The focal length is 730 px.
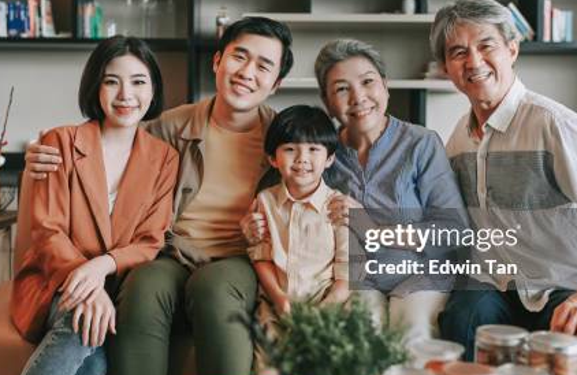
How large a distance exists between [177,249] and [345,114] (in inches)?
23.8

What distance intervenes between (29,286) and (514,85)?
4.57 feet

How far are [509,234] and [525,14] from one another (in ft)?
9.29

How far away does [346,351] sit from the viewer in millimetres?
1030

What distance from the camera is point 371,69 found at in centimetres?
205

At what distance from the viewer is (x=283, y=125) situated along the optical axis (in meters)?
1.92

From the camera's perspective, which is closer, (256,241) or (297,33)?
(256,241)

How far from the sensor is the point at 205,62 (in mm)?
4432

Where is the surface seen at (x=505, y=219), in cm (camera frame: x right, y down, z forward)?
(57, 8, 194)

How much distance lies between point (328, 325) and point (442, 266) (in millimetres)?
1000

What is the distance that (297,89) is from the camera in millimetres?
4404

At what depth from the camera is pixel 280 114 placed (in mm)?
1976

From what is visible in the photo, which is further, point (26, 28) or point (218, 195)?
point (26, 28)

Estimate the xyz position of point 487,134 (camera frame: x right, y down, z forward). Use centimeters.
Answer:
(54, -14, 198)

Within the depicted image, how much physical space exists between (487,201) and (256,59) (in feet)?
2.48

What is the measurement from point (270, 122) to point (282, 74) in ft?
0.52

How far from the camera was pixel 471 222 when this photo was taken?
2.02 metres

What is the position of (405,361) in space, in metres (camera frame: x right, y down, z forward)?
(0.17, 0.26, 1.09)

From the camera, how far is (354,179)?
80.1 inches

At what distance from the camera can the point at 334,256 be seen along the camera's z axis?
1.92 meters
